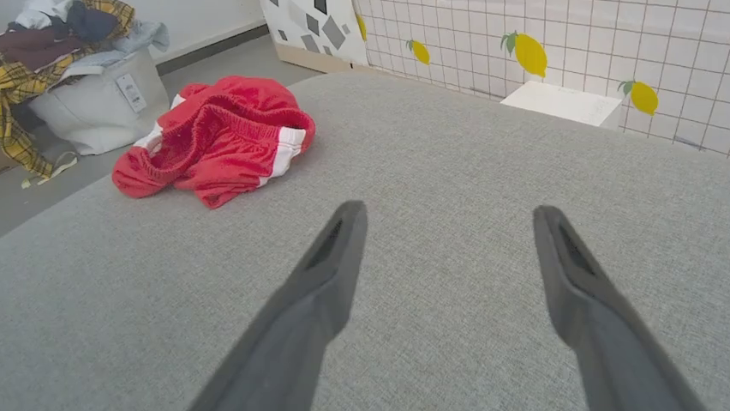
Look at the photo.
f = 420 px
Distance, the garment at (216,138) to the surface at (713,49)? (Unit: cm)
around 77.2 cm
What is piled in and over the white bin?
A heap of clothes.
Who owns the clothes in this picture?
Can't tell from the photo.
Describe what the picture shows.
A gripper's two fingers reach over a grey fabric surface with a crumpled red and white garment on it, with a full laundry bin and a tiled wall with lemon pictures behind.
